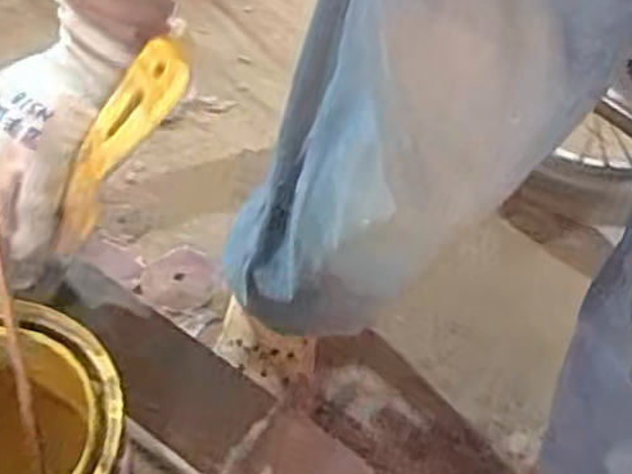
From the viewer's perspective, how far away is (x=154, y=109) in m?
0.44

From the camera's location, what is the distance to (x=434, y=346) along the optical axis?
0.97 metres

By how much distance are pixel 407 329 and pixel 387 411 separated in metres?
0.10

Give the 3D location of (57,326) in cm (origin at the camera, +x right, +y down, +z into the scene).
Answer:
(-11.0, 3.8, 37.1)

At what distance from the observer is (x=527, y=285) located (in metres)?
1.00

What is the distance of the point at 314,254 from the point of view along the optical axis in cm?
66.4

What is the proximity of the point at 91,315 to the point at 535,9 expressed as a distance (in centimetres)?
30.6

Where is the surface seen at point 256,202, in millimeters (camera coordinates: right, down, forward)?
(-63, -38, 910)

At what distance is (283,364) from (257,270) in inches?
5.46

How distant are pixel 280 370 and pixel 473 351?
0.23m

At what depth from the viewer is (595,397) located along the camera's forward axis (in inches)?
26.90

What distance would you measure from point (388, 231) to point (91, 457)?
11.10 inches

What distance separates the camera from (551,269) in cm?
101.5

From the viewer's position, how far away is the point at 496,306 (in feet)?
3.27

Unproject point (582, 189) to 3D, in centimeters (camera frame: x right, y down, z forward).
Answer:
(32.0, -5.8, 102.5)

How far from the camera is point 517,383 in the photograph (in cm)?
95.2

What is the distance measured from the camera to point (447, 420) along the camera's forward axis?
93.5 cm

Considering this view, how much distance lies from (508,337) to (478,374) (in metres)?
0.06
